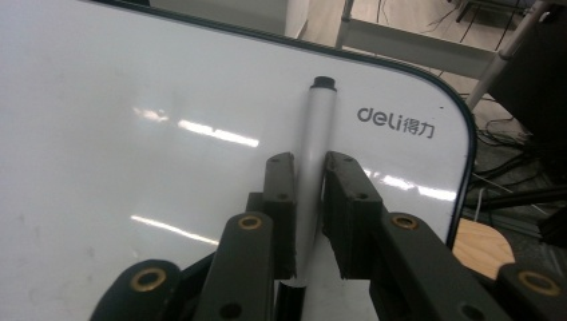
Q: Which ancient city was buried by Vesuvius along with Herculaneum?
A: Pompeii
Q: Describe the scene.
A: A white marker with dark ends is seen over a glossy whiteboard with a dark rim and a "deli" logo near its corner. Bright streaks of light reflect off the board. Beyond its edge are a pale floor, metal supports, dark cables and a round-edged wooden surface.
Q: Need the closer of pixel (88, 203) and the marker at (316, 143) to the camera.
A: The marker at (316, 143).
Q: please estimate depth for pixel (87, 166)
Round it.
A: 12 cm.
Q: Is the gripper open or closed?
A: It is closed around a marker.
Q: What depth does the camera see pixel (142, 109) at? Round it.
A: 12 cm.
